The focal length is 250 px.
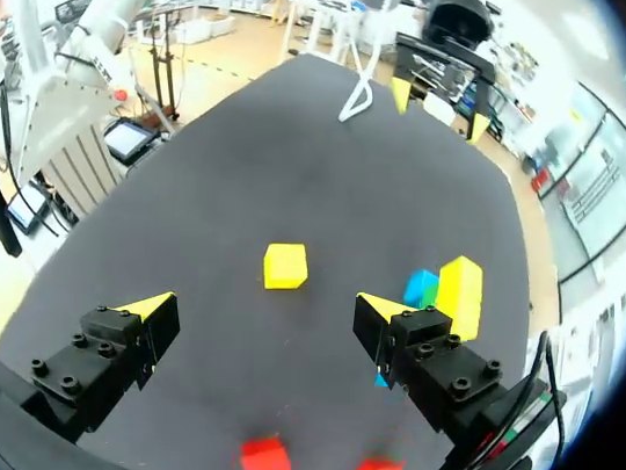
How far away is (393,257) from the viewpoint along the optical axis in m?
0.272

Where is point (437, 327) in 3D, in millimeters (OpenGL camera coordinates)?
(45, -33, -74)

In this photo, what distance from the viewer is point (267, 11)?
9.196ft

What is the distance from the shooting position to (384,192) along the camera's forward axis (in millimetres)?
318

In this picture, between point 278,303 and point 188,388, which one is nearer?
point 188,388

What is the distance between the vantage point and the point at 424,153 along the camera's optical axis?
1.331ft

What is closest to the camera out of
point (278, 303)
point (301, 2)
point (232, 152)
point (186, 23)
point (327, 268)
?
point (278, 303)

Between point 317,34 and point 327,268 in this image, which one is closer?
point 327,268

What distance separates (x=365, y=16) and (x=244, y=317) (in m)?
4.064

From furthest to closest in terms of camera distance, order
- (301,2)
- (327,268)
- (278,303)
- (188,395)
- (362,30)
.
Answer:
1. (362,30)
2. (301,2)
3. (327,268)
4. (278,303)
5. (188,395)

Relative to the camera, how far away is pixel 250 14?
2.920 metres

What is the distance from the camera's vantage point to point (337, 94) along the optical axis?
42.0cm

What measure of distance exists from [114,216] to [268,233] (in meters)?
0.164

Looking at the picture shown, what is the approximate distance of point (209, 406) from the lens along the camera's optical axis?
148 millimetres

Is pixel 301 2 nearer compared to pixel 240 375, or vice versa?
pixel 240 375

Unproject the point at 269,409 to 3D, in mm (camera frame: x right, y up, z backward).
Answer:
(-29, -145, -162)

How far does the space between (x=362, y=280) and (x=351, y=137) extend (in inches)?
8.87

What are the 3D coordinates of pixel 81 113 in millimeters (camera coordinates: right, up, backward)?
(-419, 218, -254)

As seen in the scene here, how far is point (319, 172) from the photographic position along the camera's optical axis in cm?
29.8

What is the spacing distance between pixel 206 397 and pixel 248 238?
0.152 meters

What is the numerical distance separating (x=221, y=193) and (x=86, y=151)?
41.1 cm

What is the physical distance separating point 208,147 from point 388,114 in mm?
362

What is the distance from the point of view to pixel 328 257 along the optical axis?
24.6cm
